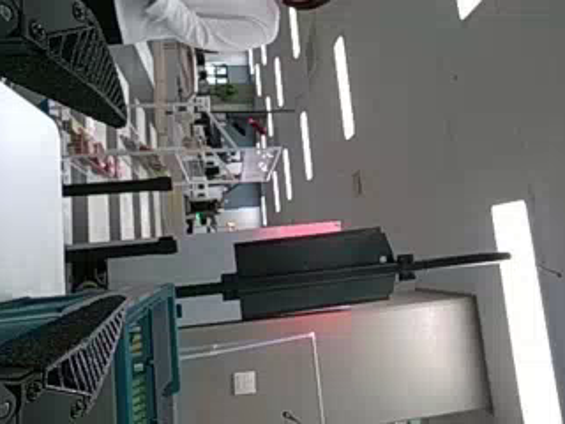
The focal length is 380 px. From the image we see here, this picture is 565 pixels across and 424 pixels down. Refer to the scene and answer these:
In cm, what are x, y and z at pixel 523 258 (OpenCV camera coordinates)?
(128.1, 24.9, 205.0)

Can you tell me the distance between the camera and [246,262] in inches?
65.54

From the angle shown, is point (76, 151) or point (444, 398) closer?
point (76, 151)

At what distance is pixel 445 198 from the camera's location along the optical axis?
2793 millimetres

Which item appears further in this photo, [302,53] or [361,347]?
[302,53]

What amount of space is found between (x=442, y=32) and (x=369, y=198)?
1867 millimetres

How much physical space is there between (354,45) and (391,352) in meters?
3.44

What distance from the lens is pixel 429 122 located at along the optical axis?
2.93 m

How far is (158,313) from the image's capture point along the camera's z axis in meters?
0.62

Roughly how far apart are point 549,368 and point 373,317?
919 mm

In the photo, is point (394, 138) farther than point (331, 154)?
No

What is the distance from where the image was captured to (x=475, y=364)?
8.072 feet

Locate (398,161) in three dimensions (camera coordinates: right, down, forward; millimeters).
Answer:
(1047, -457, 3490)

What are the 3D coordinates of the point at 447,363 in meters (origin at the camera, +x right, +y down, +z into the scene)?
(1.045, 0.958, 2.438)

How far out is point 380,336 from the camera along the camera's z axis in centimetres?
241.0

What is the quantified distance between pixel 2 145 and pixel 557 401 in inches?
96.57

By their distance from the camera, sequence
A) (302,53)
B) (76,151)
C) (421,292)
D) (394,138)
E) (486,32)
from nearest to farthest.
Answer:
(76,151) → (486,32) → (421,292) → (394,138) → (302,53)

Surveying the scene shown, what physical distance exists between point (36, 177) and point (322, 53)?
549.6cm

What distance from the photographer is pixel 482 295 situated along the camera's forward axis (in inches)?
96.86

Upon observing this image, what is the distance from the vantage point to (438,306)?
2.49m

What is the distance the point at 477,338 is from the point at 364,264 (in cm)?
134.6

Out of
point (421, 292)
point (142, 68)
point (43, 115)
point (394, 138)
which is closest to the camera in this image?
point (43, 115)

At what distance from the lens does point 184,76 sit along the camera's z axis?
24.629ft
